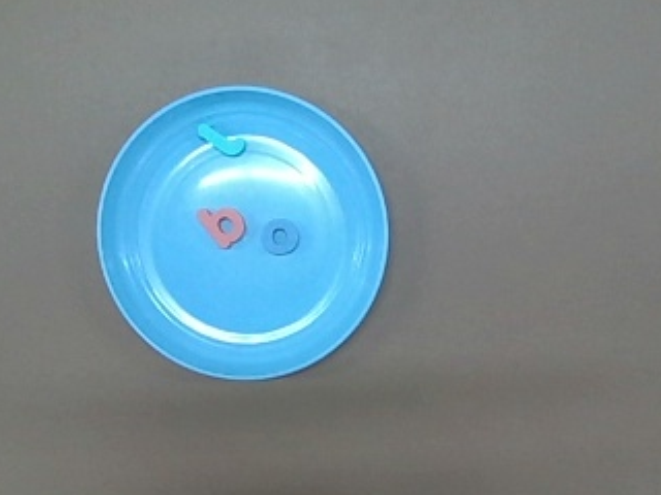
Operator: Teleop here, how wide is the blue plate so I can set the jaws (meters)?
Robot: 0.196 m.
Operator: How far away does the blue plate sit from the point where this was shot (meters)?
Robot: 0.558 m.
